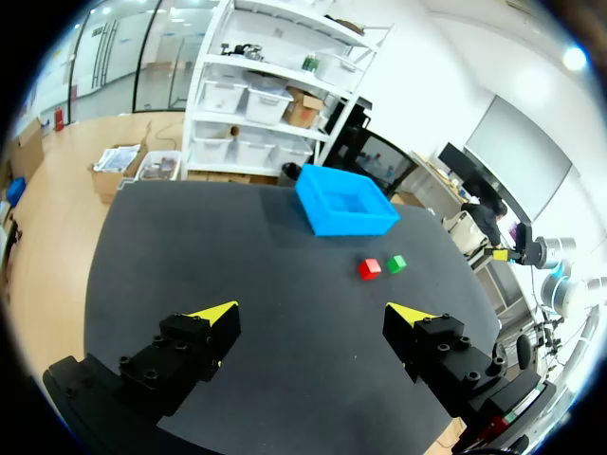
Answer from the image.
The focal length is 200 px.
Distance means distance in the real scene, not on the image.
Determine the distance from the spot at pixel (272, 322) to the spot at pixel (167, 148). No need to be exact. Spell it out. -> two hundred eight centimetres
If I drew a straight line from the spot at pixel (318, 343) to the spot at pixel (258, 270), how long would it be? No need to be exact. Spell it out. -> fourteen centimetres
Checking: how far is the spot at pixel (272, 322) from my camera right now? No need to be exact. Spell it out. -> twenty-five centimetres
Which would the camera see as farther away: the spot at pixel (360, 343) or the spot at pixel (432, 202)? -> the spot at pixel (432, 202)
What is the distance between the camera and the spot at pixel (167, 148)? No need to be exact. Spell it out. -> one hundred forty-eight centimetres
Find the distance between the spot at pixel (318, 343) and the camera. No need to be exact. Spell it out. -> twenty-six centimetres
The spot at pixel (178, 136) and the spot at pixel (258, 270): which of them is farther from the lens? -> the spot at pixel (178, 136)
How much distance lies between the spot at pixel (178, 136) and the spot at pixel (432, 202), point to point? No need to be exact. Spell it out. -> three hundred seventy-six centimetres
